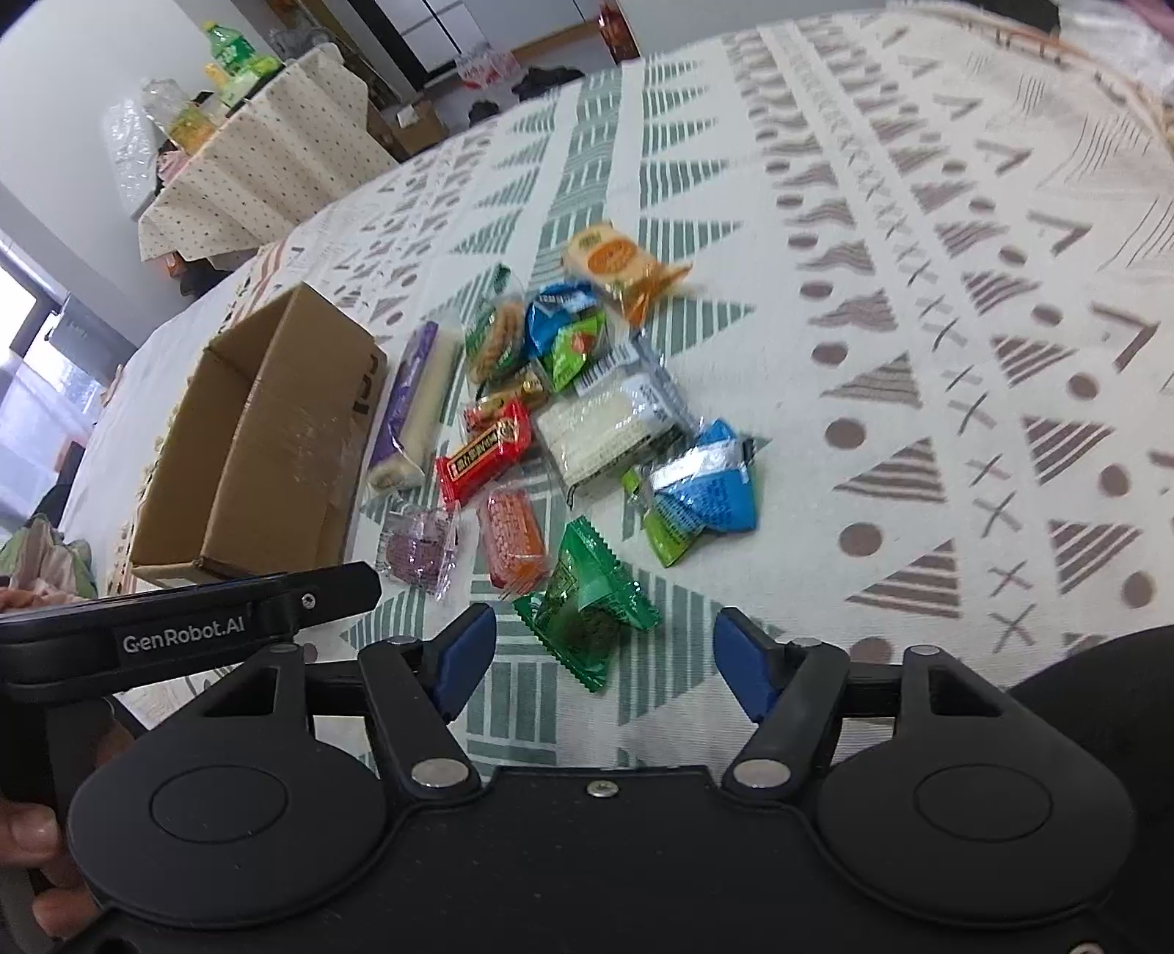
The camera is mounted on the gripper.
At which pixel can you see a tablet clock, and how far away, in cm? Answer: I can't spot any tablet clock.
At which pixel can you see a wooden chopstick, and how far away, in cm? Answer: No wooden chopstick in view, so I can't say.
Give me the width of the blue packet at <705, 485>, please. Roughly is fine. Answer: It measures about 4 cm.
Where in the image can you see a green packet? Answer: <588, 602>
